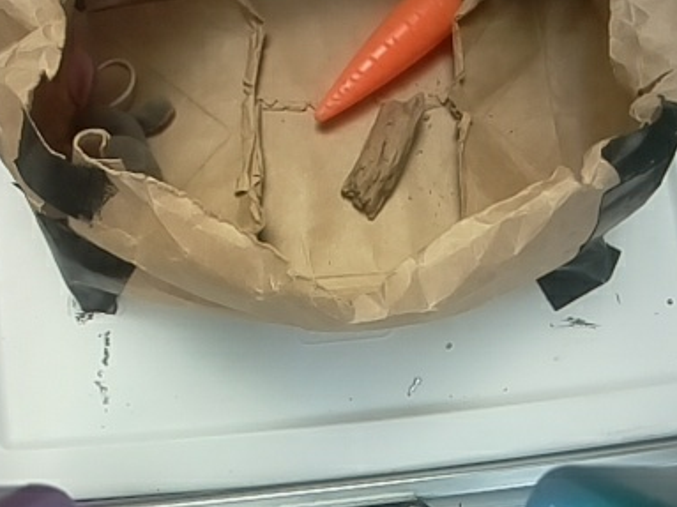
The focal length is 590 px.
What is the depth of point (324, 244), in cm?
29.3
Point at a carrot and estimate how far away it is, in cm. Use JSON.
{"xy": [418, 25], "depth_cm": 28.2}
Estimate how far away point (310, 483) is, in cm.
28.6
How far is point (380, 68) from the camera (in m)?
0.286
